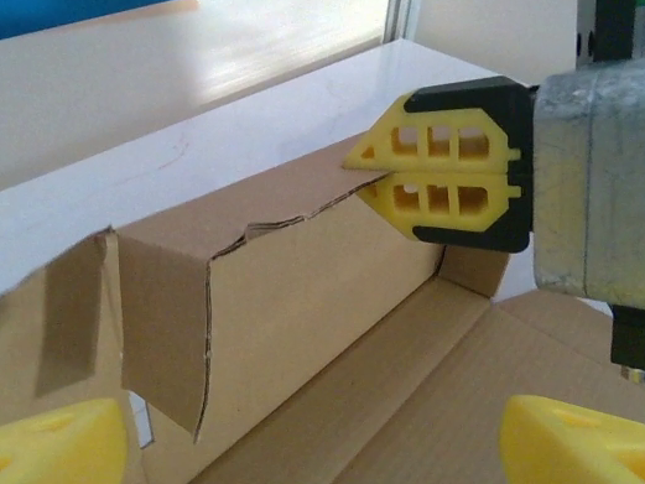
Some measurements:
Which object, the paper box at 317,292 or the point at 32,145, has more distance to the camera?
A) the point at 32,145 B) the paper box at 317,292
A
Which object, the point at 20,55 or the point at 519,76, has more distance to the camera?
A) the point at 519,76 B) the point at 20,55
A
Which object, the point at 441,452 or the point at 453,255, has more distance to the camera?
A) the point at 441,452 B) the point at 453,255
B
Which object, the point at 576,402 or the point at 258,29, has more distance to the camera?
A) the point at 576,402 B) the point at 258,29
B
